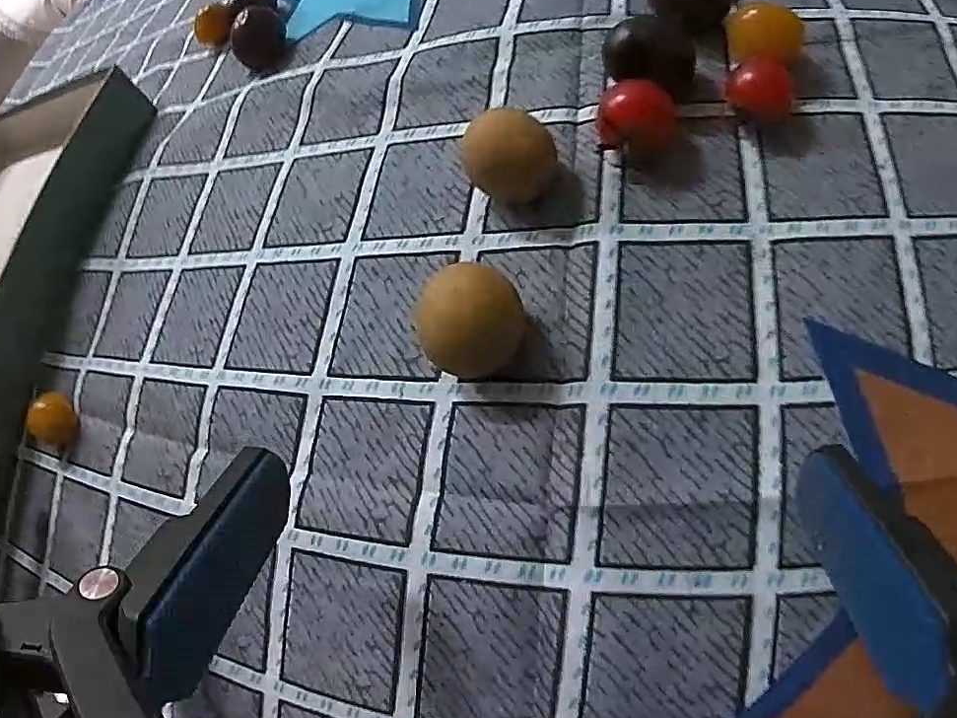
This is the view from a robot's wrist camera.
> Which direction, right or left, must x grow across the image so that the tan round fruit at pixel (x=470, y=321) gets a smaller x than the red fruit at pixel (x=635, y=107)?
Right
> Turn the image upside down: which of the red fruit at pixel (x=635, y=107) or the tan round fruit at pixel (x=470, y=321) would now appear higher?
The tan round fruit
> The red fruit at pixel (x=635, y=107) lands on which side, left or right, if the image is flipped top-to-bottom?
Right
